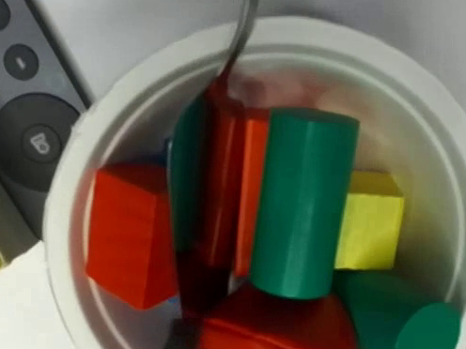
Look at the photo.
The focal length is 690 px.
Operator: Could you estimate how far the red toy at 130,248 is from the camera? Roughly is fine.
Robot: 22 centimetres, roughly.
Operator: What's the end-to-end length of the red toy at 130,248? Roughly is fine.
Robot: I'd put the red toy at 130,248 at 5 centimetres.
